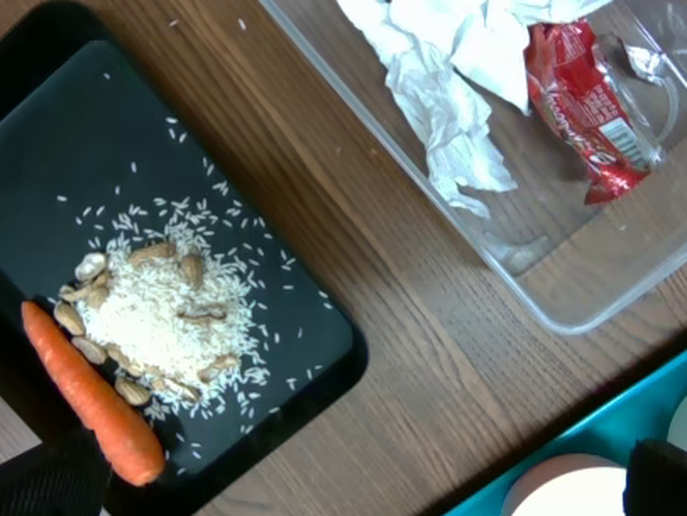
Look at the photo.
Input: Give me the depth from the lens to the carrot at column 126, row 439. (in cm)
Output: about 32.6 cm
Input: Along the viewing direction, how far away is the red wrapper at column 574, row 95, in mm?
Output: about 310 mm
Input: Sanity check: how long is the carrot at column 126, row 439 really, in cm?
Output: about 13.0 cm
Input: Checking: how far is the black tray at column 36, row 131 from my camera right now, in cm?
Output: about 33.1 cm
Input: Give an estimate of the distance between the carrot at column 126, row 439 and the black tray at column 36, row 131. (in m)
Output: about 0.194 m
